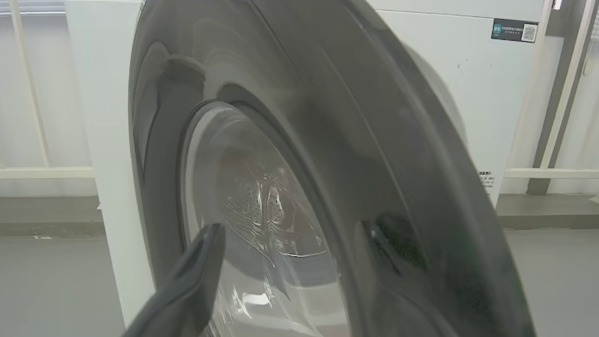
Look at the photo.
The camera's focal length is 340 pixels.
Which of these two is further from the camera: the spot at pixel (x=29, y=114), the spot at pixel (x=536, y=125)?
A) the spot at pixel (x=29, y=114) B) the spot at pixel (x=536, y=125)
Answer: B
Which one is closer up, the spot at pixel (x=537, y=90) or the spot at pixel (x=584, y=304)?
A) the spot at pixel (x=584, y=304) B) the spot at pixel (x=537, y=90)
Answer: A
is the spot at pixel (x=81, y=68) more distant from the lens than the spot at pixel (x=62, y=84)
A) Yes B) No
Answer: B
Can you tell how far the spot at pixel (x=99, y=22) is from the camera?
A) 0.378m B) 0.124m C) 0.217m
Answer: A
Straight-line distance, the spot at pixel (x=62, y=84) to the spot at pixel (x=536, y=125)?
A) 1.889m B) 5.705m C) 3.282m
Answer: A
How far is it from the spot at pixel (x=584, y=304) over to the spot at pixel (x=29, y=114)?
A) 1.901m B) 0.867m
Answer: A
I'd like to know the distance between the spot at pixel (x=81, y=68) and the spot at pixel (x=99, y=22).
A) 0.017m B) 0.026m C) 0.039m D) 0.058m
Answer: D
